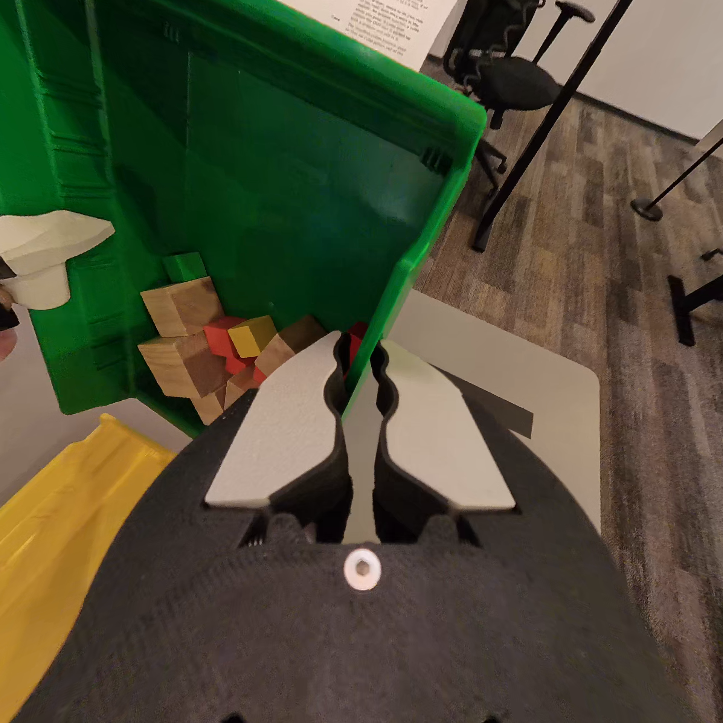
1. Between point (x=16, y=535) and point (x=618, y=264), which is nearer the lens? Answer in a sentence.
The closer one is point (x=16, y=535).
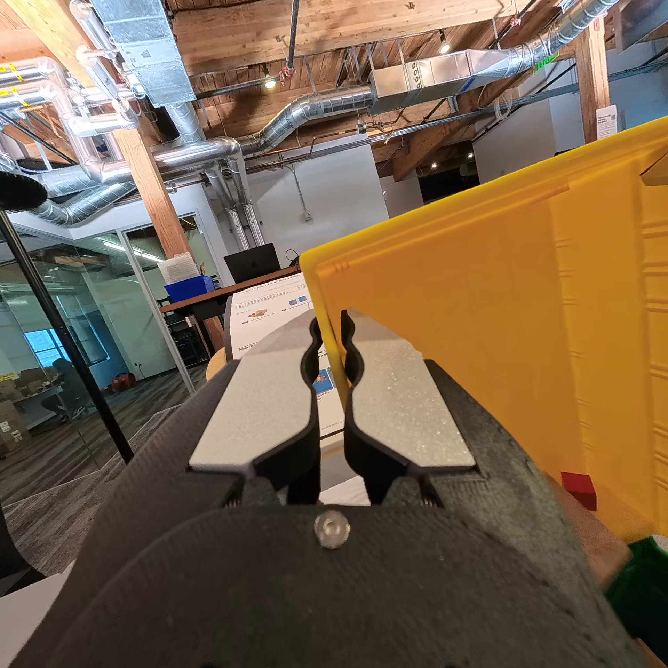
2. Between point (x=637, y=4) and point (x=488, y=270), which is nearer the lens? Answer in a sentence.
The closer one is point (x=488, y=270).
